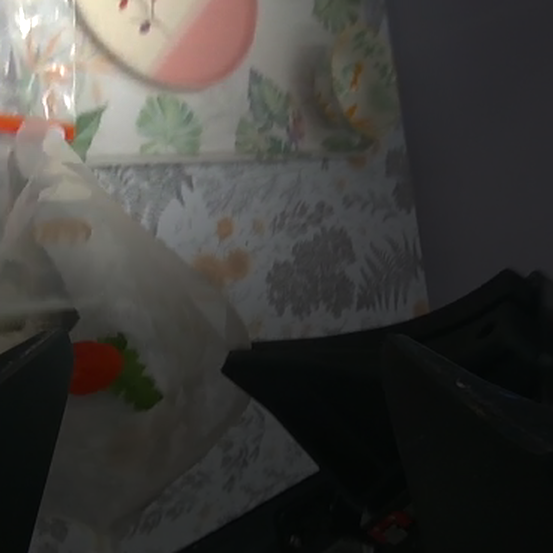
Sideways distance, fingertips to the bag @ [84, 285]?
Centering the tool tip on the bag @ [84, 285] calls for a sideways translation of 7.6 centimeters left.
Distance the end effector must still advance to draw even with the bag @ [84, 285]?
The gripper's remaining advance to be level with the bag @ [84, 285] is 11.4 centimeters.
